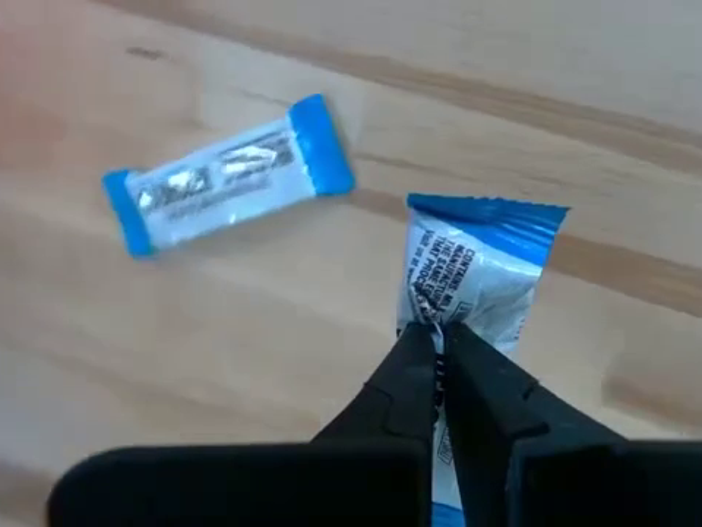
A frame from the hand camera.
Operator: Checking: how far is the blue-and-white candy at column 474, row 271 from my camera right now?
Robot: Roughly 10.1 centimeters.
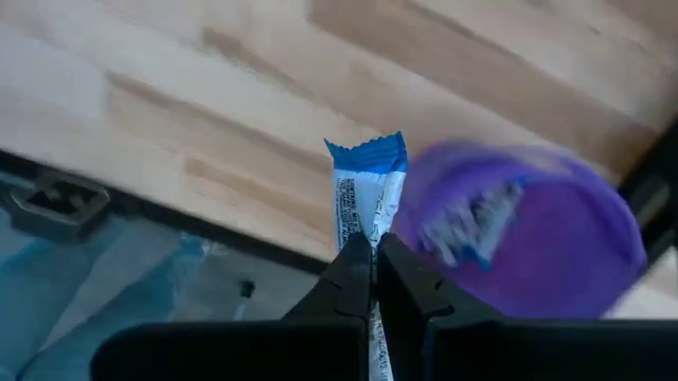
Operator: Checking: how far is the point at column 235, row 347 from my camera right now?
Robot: Roughly 3.5 centimeters.
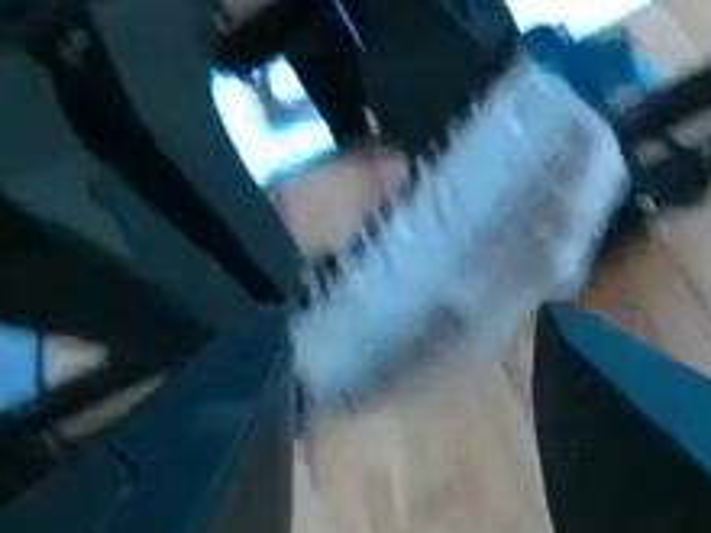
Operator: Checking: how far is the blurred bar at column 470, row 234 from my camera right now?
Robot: Roughly 16.0 centimeters.
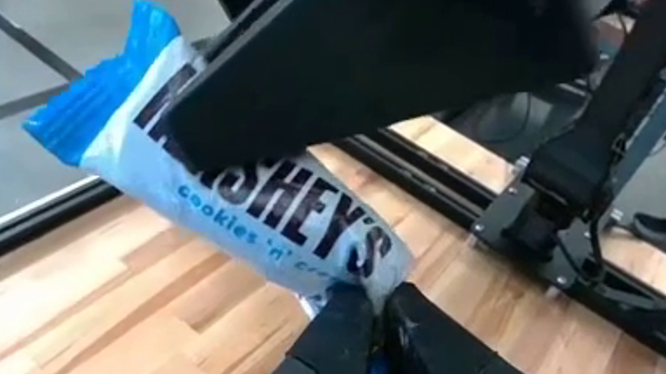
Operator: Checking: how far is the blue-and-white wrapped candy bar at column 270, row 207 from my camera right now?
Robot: Roughly 10.1 centimeters.
